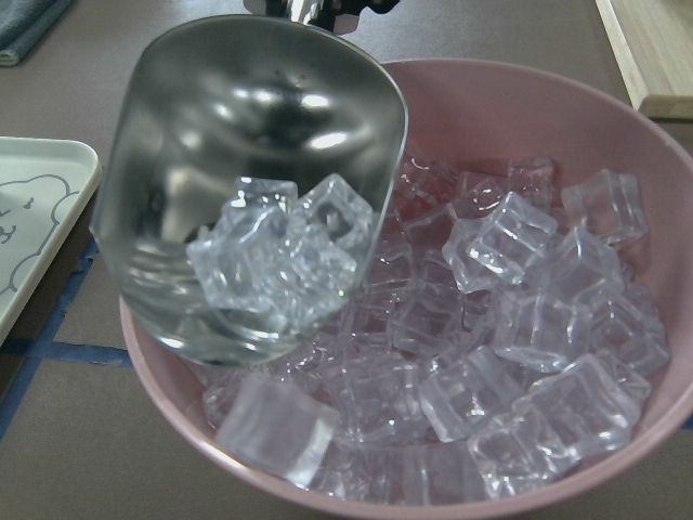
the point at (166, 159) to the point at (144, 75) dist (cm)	3.1
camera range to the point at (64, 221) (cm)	30.4
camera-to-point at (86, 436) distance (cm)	23.6
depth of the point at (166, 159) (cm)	19.1
